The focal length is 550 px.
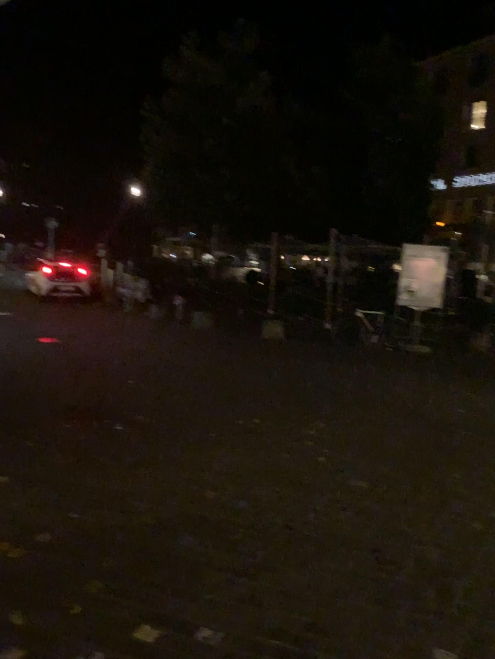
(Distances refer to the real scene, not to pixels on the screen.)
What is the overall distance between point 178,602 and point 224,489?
1.42 metres

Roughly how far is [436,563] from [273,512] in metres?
1.05

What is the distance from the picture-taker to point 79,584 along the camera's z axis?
8.87ft

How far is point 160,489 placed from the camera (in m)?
3.94

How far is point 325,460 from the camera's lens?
15.4 feet

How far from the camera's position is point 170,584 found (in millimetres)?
2742

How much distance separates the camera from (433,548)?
324cm

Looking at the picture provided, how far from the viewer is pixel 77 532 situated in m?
3.23

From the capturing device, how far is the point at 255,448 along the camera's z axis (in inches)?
196

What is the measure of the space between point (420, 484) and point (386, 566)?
53.1 inches

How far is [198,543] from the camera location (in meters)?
3.17

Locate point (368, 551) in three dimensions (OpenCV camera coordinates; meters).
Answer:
(0.70, 1.32, 3.16)

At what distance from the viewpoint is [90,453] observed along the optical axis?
15.2ft

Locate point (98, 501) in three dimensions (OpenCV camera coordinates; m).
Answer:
(-0.99, 1.20, 3.67)

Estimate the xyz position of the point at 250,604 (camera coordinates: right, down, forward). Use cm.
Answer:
(2, 135, 262)
